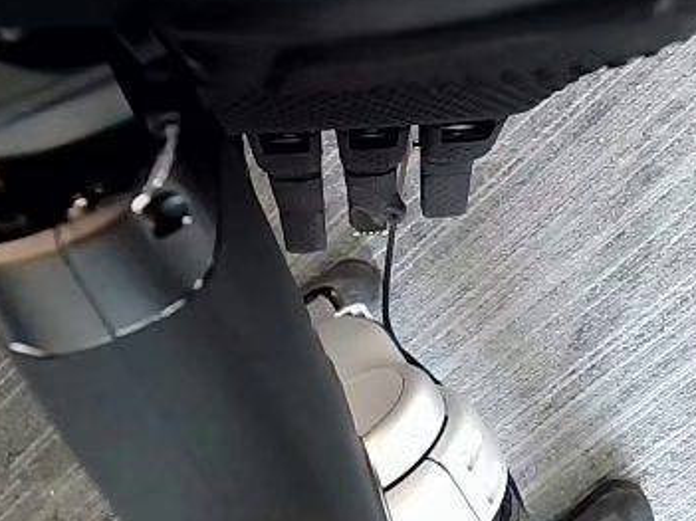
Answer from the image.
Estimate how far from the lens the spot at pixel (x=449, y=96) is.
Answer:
0.072 metres
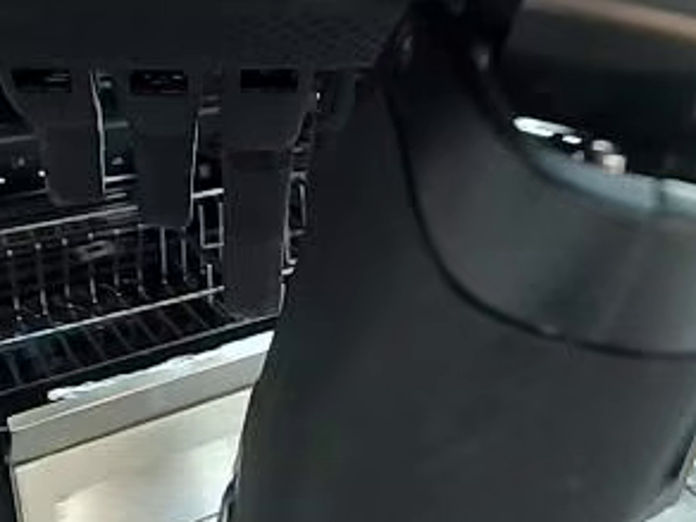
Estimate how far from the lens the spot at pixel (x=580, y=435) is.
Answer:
0.067 metres
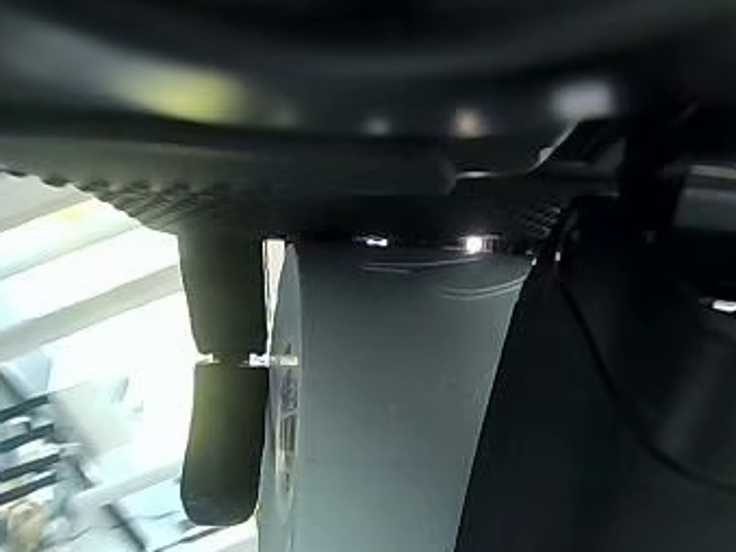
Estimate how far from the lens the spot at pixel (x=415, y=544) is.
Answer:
0.084 metres
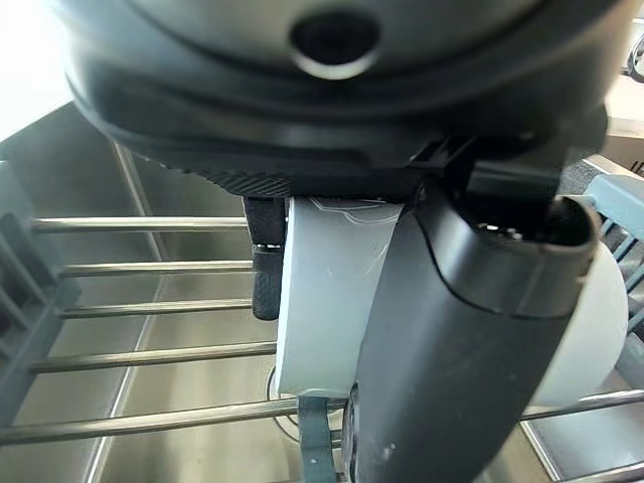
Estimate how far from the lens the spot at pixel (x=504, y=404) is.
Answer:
0.063 metres
